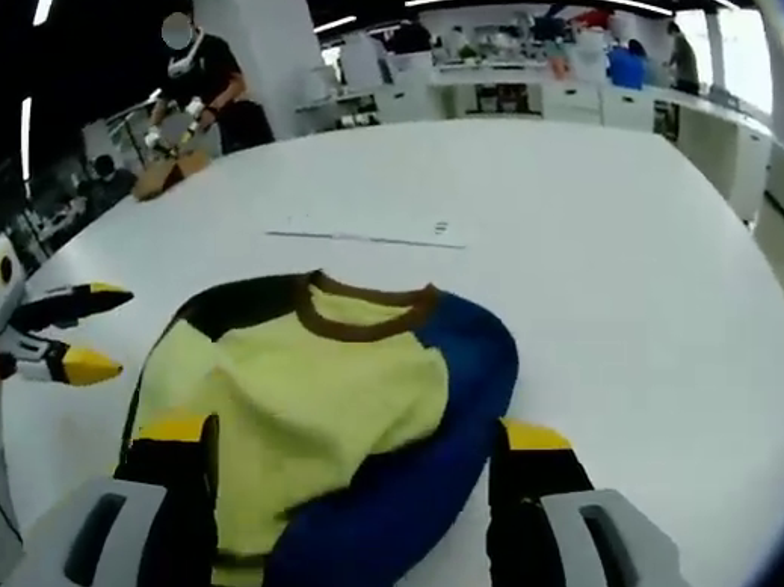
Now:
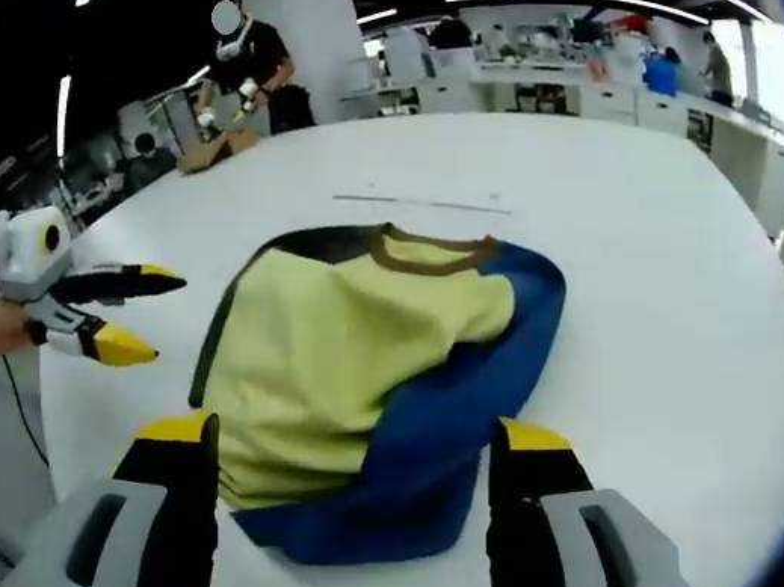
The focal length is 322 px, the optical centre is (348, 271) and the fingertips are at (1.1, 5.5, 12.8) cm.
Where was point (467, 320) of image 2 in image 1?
[395, 414]
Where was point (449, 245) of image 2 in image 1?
[384, 298]
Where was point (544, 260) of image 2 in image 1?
[489, 316]
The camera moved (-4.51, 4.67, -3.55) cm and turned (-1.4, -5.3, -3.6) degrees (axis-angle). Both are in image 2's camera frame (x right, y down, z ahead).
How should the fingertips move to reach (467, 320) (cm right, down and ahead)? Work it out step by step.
Match in image 1: (395, 414)
Lens distortion: too large to triangulate
Estimated depth: about 18.0 cm
Right of the camera: about 7.1 cm
Down from the camera: about 2.9 cm
Offset = (right, down, depth) - fingertips = (7.1, 2.9, 18.0) - (1.1, 5.5, 12.8) = (6.0, -2.6, 5.2) cm
Would closing now pinch that exact spot? no
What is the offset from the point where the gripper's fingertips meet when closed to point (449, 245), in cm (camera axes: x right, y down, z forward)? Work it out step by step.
Match in image 1: (384, 298)
Lens distortion: small
With the camera's turn undone = (384, 298) rotated by (1.4, 5.3, 3.6) degrees = (413, 294)
Disparity in y = 294 - 245 = 49 px
Pixels from centre = 294 - 271 = 23 px
Depth = (focal length * move down - pixels from centre * move ahead) / disparity = (322 * 4.67 - 23 * (-3.55)) / 49 = (1503.74 - (-81.65)) / 49 = 1585.39 / 49 = 32.4 cm
Right of the camera: about 10.6 cm
Down from the camera: about -2.8 cm
Offset = (right, down, depth) - fingertips = (10.6, -2.8, 32.4) - (1.1, 5.5, 12.8) = (9.5, -8.3, 19.6) cm
Would closing now pinch that exact spot? no
